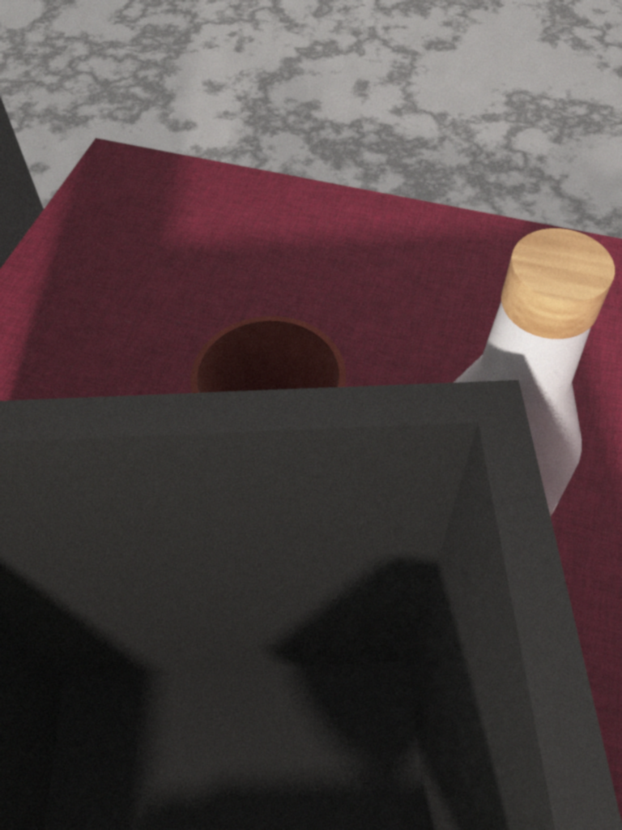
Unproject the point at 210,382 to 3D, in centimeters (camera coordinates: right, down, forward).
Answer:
(-4.8, -1.5, 38.0)

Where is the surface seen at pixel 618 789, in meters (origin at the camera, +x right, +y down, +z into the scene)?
(0.142, 0.173, 0.363)

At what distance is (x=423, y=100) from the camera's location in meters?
1.863

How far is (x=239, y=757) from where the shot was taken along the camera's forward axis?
1.217 feet

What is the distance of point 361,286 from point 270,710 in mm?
287

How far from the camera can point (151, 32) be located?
204.3 cm

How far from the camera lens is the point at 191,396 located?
0.222m

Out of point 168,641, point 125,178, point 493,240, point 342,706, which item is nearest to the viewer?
point 168,641

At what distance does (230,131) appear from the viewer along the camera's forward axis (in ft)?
5.930

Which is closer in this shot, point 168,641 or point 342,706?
point 168,641

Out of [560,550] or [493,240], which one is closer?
[560,550]

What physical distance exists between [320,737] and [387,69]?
186.5 cm

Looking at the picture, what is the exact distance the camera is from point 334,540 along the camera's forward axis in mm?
274

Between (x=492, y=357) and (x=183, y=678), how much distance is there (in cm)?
23.4

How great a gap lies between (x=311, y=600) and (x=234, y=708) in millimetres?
100

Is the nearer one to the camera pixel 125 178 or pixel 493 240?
pixel 493 240

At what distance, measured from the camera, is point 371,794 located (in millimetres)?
361

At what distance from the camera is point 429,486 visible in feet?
0.803

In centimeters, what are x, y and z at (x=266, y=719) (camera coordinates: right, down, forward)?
(-2.1, 14.7, 38.1)

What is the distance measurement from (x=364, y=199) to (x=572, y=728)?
48.1 centimetres

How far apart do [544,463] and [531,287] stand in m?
0.081

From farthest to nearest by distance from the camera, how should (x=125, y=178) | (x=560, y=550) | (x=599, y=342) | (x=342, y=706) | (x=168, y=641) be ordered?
(x=125, y=178) → (x=599, y=342) → (x=560, y=550) → (x=342, y=706) → (x=168, y=641)

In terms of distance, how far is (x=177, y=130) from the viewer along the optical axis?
1.814 metres
